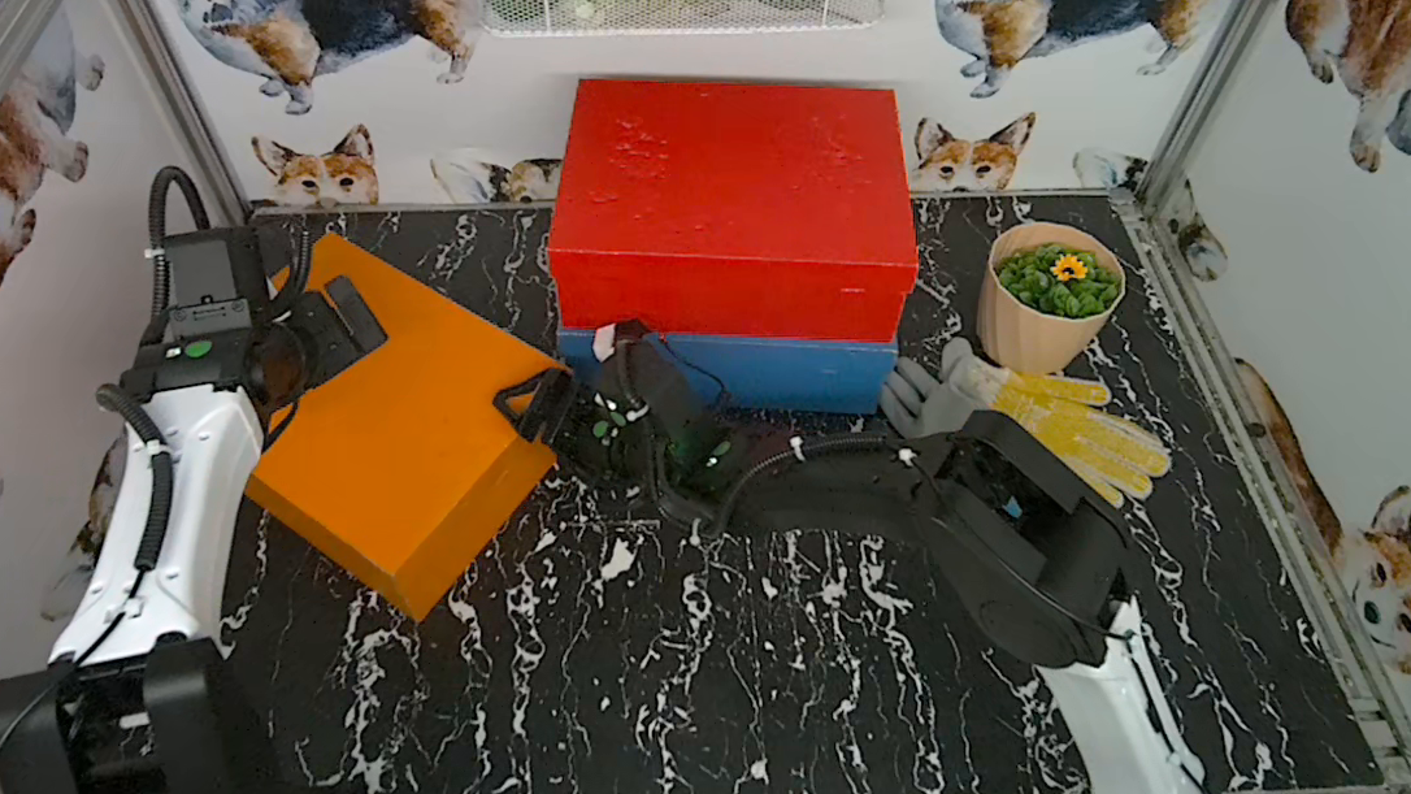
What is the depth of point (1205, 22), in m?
1.09
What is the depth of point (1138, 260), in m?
1.18
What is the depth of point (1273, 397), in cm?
107.1
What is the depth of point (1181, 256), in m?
1.24
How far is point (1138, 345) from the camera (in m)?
1.10
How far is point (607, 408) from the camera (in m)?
0.75
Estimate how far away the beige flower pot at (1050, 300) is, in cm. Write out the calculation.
Actual span ≈ 13.6 cm
Edges: (980, 289), (1119, 311)
Span in the image = sqrt((1119 - 980)^2 + (311 - 289)^2) = 141 px
Focal length ≈ 970 px
Distance from the camera = focal length * actual span / span in the image = 970 * 13.6 / 141 = 93.6 cm
